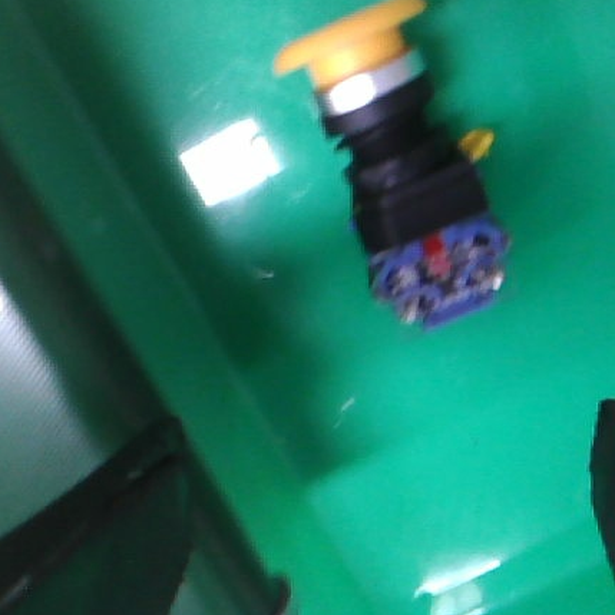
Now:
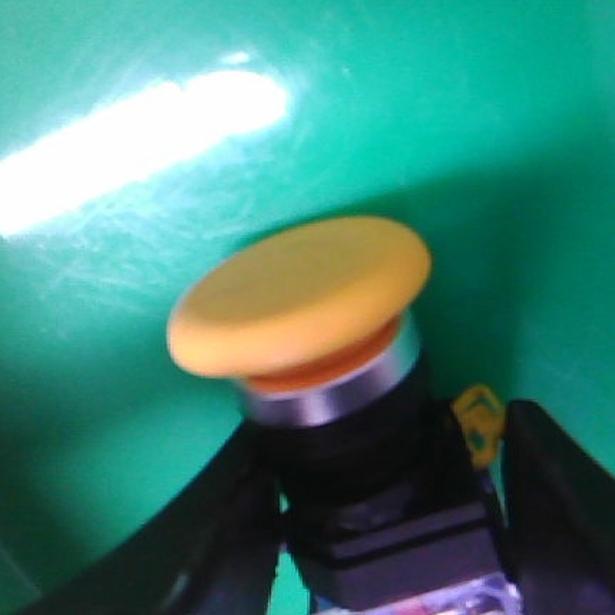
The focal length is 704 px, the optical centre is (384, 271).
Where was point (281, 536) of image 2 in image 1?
on the gripper
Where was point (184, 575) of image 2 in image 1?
on the gripper
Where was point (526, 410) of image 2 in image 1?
on the gripper
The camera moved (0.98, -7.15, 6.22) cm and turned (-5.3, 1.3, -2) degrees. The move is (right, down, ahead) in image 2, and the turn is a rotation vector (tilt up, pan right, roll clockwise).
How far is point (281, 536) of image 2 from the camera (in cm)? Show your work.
In image 1: it moves with the camera, so can't triangulate
Estimated depth: about 10.5 cm
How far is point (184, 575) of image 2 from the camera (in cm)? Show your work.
In image 1: it moves with the camera, so can't triangulate
Estimated depth: about 7.0 cm
